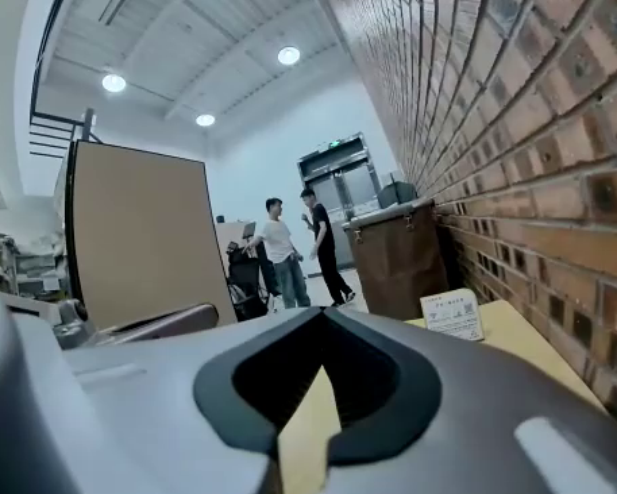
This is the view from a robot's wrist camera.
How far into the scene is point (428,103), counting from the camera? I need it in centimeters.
50.6 centimeters
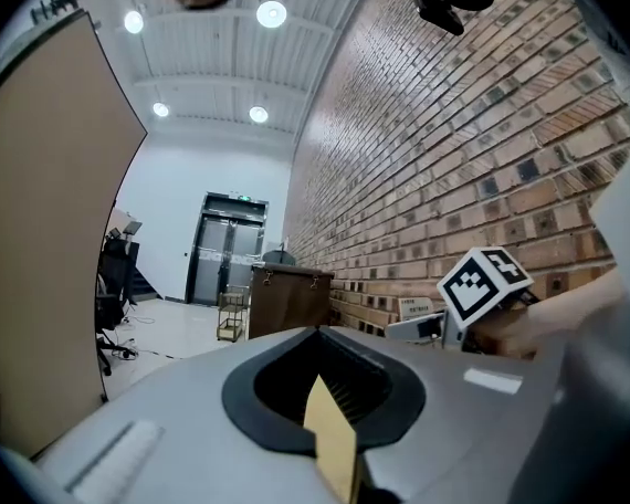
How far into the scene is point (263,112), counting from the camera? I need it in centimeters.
347.3 centimeters
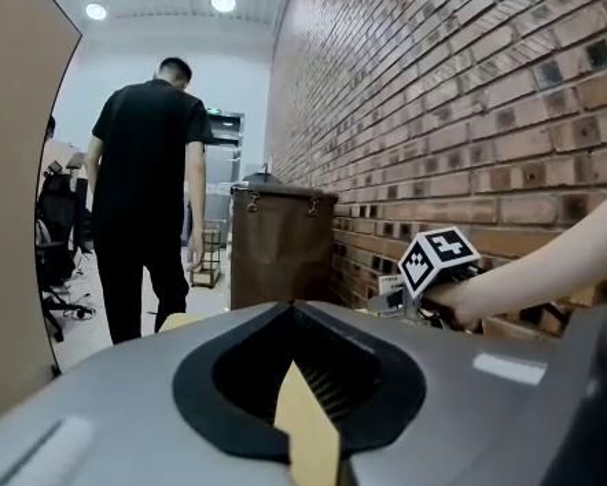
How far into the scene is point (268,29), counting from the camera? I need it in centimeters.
351.3 centimeters
